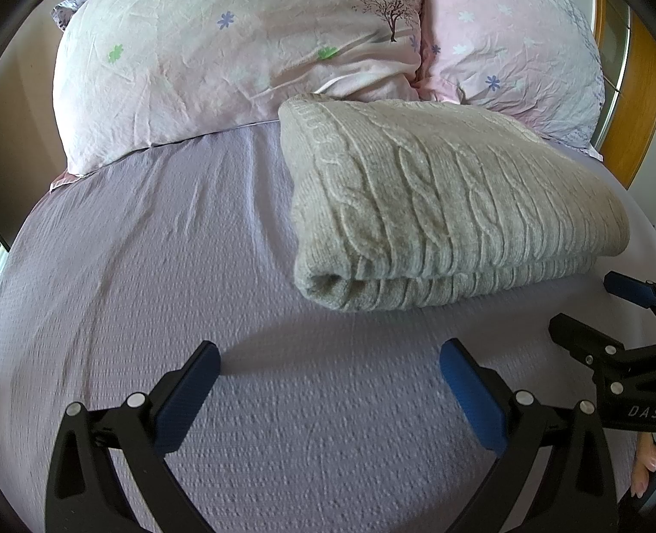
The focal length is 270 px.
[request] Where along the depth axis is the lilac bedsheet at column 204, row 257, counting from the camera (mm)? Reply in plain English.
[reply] Close to 142 mm.
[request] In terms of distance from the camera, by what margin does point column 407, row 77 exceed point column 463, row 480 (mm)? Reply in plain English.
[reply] Depth difference is 195 mm.
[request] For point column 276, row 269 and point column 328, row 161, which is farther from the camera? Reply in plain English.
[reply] Point column 276, row 269 is deeper.
